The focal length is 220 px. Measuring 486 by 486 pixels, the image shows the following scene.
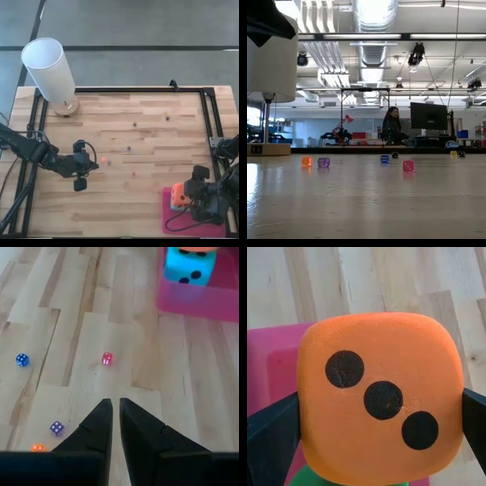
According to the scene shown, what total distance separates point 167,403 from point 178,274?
0.747 feet

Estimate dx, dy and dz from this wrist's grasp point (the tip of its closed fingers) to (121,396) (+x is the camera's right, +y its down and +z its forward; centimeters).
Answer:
(0.4, 2.2, 19.4)

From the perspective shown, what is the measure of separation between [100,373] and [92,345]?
55 millimetres

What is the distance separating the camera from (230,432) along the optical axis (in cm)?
29.6

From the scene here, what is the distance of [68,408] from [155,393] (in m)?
0.12

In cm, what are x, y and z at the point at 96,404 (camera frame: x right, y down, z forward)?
(-3.2, 5.1, 29.3)

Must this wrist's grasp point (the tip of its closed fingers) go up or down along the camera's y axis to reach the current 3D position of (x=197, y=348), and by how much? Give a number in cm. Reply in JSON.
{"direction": "up", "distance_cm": 5.0}

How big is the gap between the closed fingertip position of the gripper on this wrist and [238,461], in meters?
0.08

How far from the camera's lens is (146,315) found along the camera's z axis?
399 mm

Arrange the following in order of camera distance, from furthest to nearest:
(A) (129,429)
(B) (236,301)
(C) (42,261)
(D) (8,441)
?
1. (C) (42,261)
2. (B) (236,301)
3. (D) (8,441)
4. (A) (129,429)

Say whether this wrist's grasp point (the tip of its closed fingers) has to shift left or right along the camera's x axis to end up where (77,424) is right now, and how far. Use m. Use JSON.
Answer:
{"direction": "left", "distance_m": 0.052}

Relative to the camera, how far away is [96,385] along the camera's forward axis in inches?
12.15

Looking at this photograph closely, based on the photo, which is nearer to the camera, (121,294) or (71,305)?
(71,305)

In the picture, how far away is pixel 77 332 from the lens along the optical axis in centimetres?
35.8

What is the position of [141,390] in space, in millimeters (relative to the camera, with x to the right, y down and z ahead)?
(31, 35, 313)

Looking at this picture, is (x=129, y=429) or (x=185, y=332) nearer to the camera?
(x=129, y=429)

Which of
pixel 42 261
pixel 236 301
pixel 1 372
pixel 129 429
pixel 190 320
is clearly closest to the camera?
pixel 129 429

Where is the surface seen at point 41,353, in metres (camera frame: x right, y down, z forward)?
(-0.123, -0.020, 0.327)

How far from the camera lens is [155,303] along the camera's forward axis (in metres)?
0.42

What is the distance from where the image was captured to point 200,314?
1.325 feet

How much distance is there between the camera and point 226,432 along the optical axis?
29.5 centimetres

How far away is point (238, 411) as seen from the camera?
1.031ft

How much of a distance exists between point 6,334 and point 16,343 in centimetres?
2.6

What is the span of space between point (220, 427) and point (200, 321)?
0.635ft

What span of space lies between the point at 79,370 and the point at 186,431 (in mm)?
168

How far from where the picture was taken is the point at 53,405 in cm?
28.4

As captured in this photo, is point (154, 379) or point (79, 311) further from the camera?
point (79, 311)
